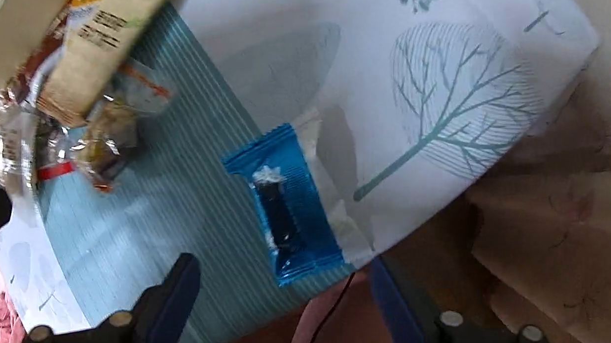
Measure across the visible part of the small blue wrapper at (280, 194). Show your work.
Actual span ≈ 7.3 cm
Endpoints: (255, 139), (316, 272)
Apparent span = √((316 - 255)² + (272 - 139)²) = 146 px
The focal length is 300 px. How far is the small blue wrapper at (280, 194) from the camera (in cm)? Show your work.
Depth = focal length · actual span / apparent span = 300 · 7.3 / 146 = 15.0 cm
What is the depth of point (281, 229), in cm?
14.2
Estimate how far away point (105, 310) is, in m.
0.20
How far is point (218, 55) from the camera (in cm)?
16.9
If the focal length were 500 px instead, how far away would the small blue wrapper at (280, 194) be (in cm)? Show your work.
Depth = focal length · actual span / apparent span = 500 · 7.3 / 146 = 25.0 cm
